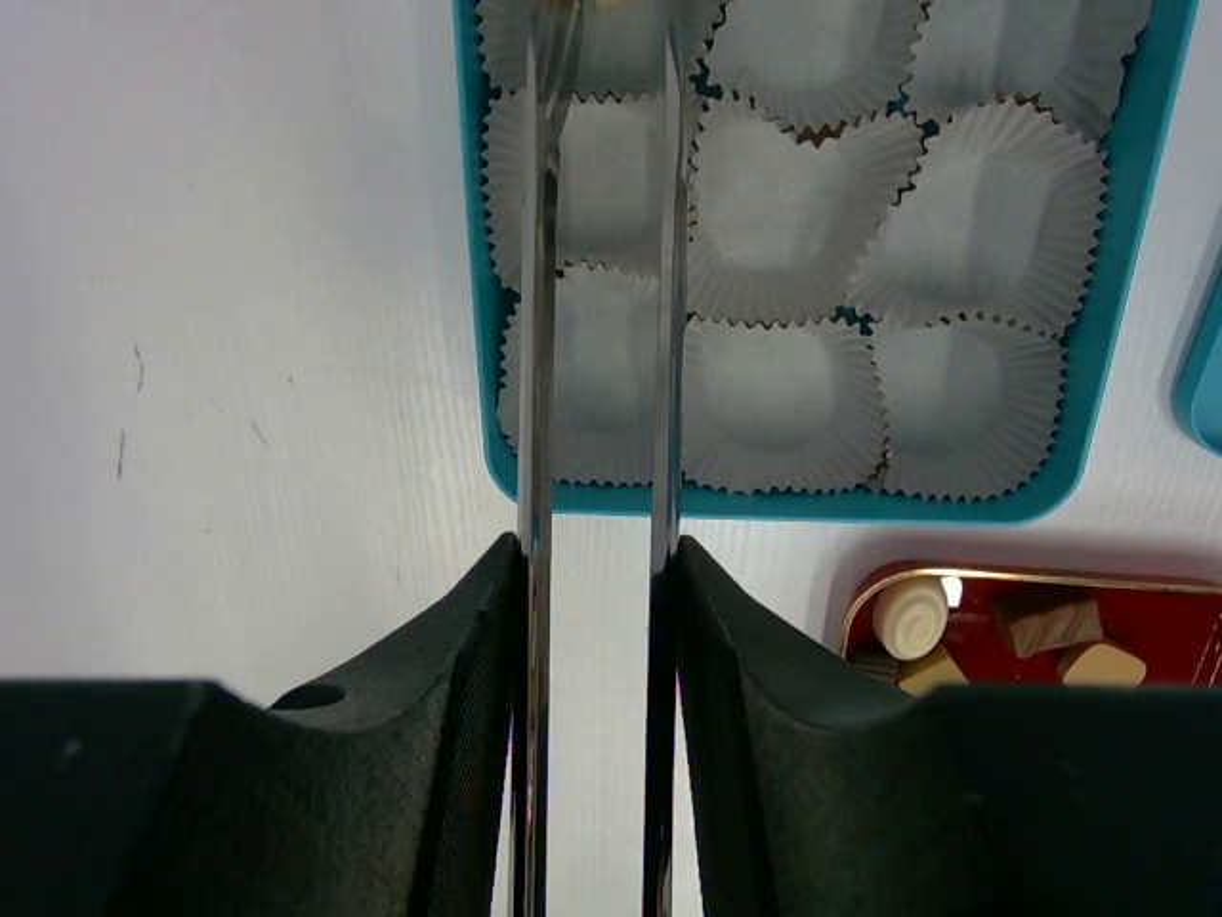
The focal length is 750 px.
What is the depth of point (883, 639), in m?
0.30
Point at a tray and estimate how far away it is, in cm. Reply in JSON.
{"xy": [1138, 128], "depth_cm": 19.8}
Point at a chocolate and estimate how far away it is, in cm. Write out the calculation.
Location: (1037, 616)
Opposite edges: (1039, 585), (1055, 648)
Apparent size = √((1055 - 1039)² + (648 - 585)²) = 65 px
Actual size ≈ 2.4 cm
Depth = focal length × actual size / apparent size = 750 × 2.4 / 65 = 27.7 cm
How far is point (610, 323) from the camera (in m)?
0.27
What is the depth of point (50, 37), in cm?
25.6
